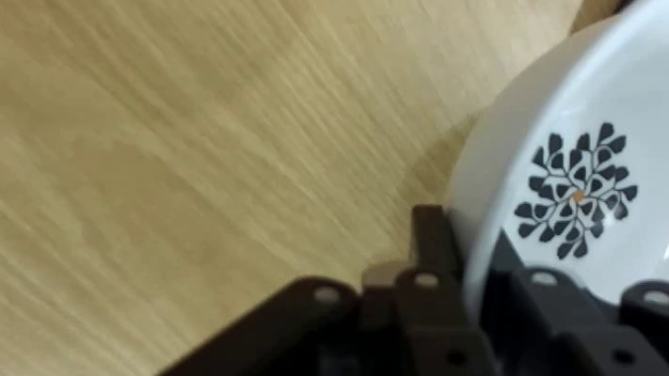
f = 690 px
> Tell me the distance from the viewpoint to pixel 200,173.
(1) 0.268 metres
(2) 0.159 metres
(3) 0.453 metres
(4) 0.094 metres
1
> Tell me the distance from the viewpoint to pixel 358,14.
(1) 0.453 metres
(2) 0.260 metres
2
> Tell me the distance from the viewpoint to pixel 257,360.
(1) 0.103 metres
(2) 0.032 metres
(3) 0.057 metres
1
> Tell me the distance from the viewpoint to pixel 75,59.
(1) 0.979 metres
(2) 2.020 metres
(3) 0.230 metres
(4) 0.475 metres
3
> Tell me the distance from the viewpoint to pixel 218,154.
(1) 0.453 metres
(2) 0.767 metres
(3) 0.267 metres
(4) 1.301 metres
3
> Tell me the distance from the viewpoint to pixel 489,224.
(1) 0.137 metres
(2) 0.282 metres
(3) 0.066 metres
1
